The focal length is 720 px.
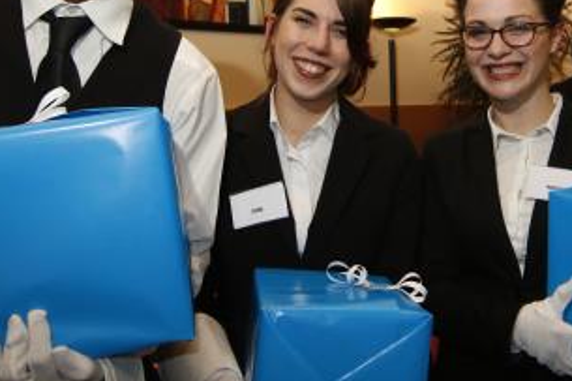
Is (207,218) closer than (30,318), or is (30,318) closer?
(30,318)

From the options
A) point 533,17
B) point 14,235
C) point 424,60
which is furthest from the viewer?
point 424,60

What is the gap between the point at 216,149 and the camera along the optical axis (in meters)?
1.38

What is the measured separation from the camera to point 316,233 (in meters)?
1.53

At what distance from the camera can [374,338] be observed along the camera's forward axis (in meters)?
1.10

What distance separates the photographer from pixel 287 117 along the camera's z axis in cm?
167

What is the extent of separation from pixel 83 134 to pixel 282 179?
634mm

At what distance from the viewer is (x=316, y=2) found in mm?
1624

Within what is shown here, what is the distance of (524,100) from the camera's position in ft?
5.18

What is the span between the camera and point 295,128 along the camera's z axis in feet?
5.48

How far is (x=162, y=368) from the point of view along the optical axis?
141 centimetres

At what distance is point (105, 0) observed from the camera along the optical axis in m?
1.30

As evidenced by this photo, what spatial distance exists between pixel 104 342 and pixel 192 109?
46 centimetres

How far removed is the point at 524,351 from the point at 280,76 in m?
0.81

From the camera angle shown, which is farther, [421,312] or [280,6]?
[280,6]

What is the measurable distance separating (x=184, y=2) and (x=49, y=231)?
3653 millimetres

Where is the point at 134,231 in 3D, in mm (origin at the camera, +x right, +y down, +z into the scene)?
(-194, 52, 990)

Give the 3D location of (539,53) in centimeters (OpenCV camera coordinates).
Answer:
(58, -31, 157)

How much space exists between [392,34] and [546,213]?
162 inches

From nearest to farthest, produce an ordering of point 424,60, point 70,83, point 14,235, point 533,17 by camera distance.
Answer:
1. point 14,235
2. point 70,83
3. point 533,17
4. point 424,60

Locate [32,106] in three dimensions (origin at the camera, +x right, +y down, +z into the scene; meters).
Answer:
(-0.40, -0.14, 1.23)

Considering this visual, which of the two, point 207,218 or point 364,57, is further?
point 364,57

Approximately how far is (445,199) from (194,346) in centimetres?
62
